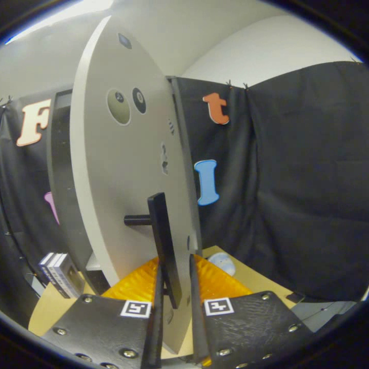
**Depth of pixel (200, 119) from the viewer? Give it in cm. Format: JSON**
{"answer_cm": 102.9}

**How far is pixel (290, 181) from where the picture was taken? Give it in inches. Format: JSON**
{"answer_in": 36.9}

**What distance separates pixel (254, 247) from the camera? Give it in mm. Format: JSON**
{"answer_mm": 1230}

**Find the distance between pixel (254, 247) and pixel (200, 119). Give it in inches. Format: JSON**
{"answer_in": 47.6}

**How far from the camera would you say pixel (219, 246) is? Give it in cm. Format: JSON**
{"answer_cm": 113.7}

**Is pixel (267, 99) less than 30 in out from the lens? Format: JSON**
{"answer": false}

